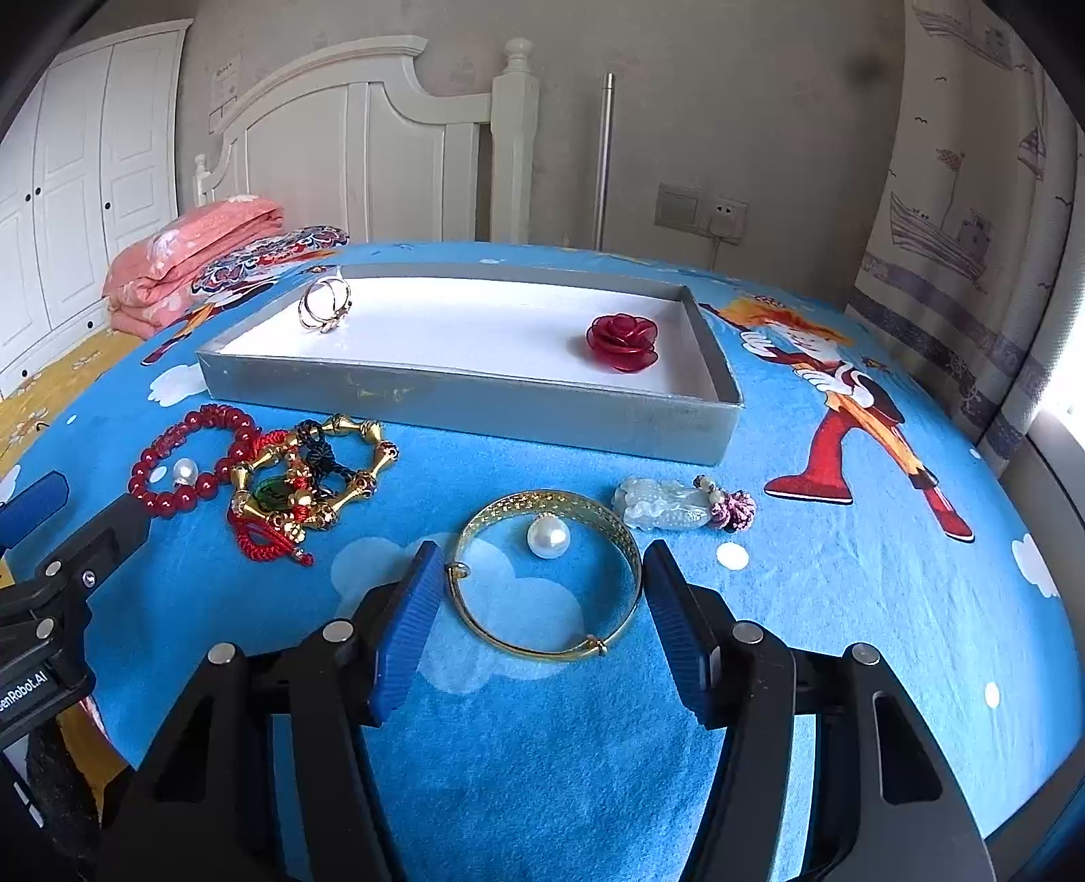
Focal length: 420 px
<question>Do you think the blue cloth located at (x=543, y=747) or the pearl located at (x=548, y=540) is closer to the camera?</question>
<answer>blue cloth</answer>
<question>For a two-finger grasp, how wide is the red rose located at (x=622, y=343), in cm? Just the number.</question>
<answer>3.9</answer>
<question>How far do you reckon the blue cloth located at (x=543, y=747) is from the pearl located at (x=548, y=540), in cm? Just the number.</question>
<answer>6.4</answer>
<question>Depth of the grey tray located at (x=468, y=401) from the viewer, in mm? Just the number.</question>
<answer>172</answer>
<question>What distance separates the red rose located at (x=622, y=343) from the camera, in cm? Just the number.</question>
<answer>22.7</answer>
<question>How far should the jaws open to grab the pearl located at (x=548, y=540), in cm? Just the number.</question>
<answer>1.4</answer>
